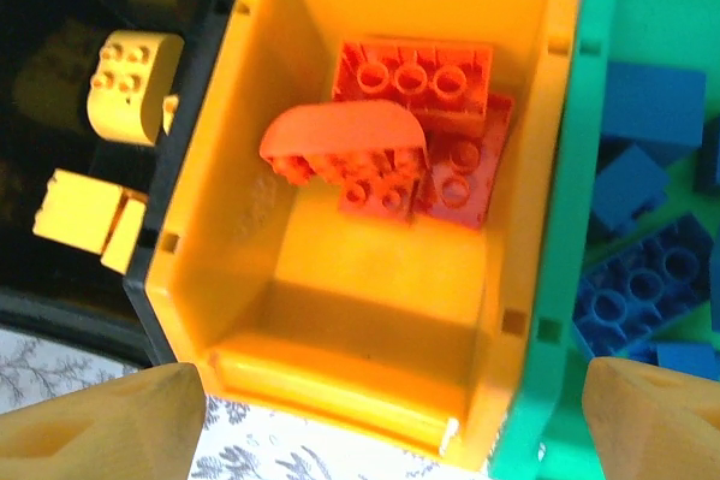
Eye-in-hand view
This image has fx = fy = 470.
| left/right shift for the black bin located at (111, 163) | left: 152 mm |
| the green bin located at (559, 217) forward distance from tips along the tool axis | 53 mm |
| lateral correction for the green bin located at (559, 217) | right |
| the black bin located at (111, 163) axial distance ahead of gripper | 172 mm |
| Up/down to aim the gripper at the green bin located at (559, 217) (camera frame) | up |
